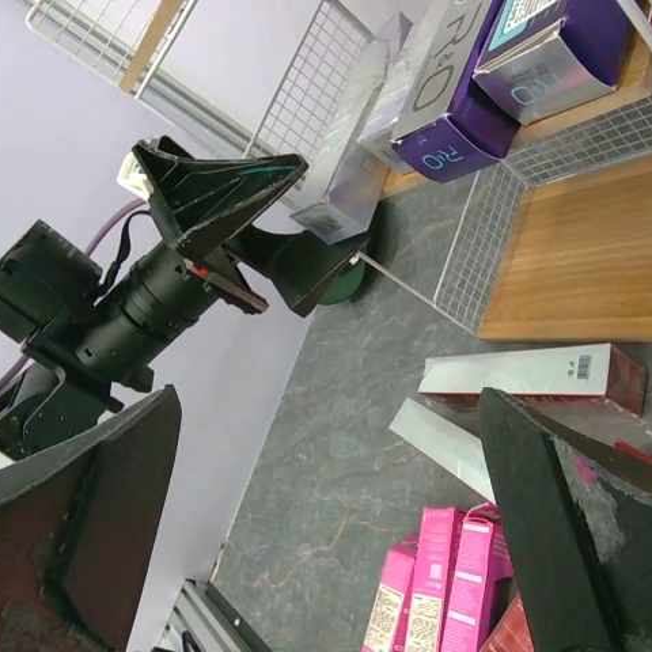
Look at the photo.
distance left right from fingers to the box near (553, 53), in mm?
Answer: 87 mm right.
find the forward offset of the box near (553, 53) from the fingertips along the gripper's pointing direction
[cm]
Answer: 13.1 cm.
